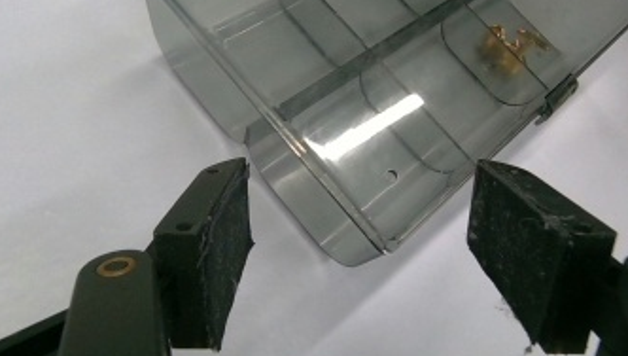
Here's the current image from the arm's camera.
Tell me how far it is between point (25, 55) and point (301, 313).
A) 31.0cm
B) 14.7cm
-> B)
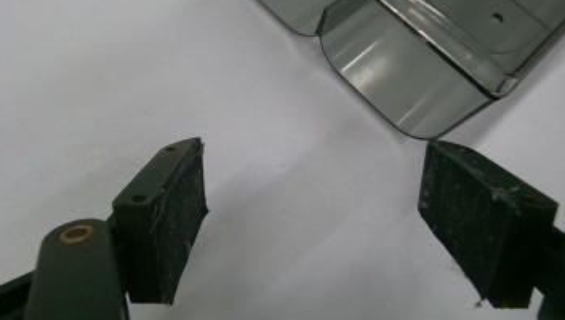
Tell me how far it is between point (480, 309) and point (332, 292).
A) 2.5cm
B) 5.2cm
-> B)
